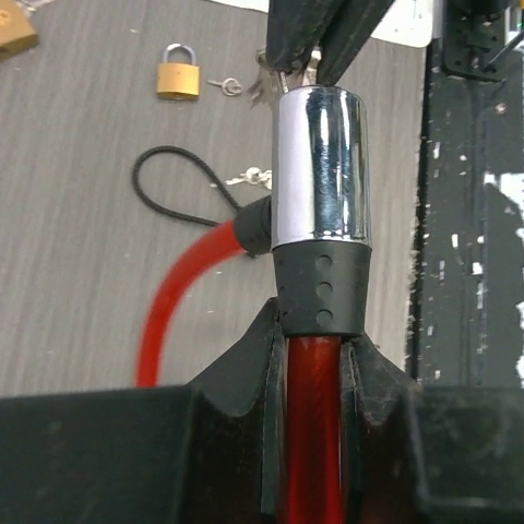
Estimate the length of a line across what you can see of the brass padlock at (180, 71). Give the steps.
Real span ≈ 3.7 cm
Edge pixels: (158, 71), (199, 71)
Span in the image = 199 - 158 = 41 px
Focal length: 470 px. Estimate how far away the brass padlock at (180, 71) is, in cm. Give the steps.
Distance from the camera = focal length × real span / span in the image = 470 × 3.7 / 41 = 42.4 cm
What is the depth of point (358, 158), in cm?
11.3
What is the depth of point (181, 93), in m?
0.433
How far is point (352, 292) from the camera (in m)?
0.108
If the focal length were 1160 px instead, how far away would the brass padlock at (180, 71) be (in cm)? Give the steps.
Distance from the camera = focal length × real span / span in the image = 1160 × 3.7 / 41 = 104.7 cm
